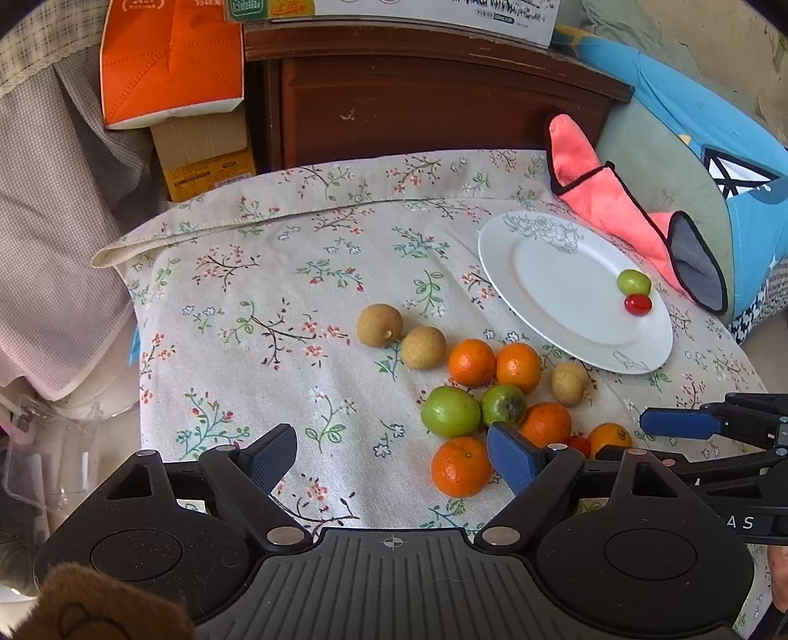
The distance between the lens and the white plate is 31 cm.
The orange at (x=461, y=463) sits 18 cm from the camera.
The green fruit at (x=449, y=412) is at a depth of 19 cm.
The span of the green fruit at (x=449, y=412) from edge to edge is 3 cm.
